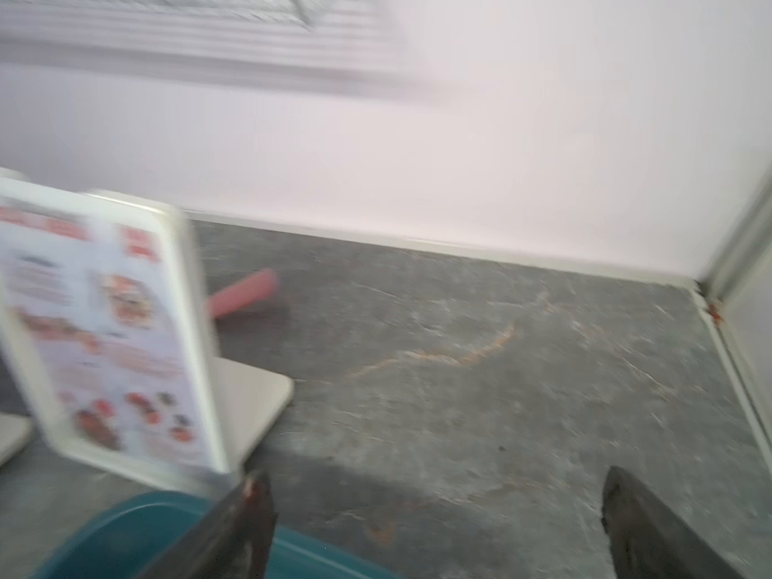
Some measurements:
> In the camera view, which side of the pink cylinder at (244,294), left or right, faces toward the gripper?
right
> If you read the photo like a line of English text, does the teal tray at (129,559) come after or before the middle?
before
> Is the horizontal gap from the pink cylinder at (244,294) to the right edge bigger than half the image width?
yes
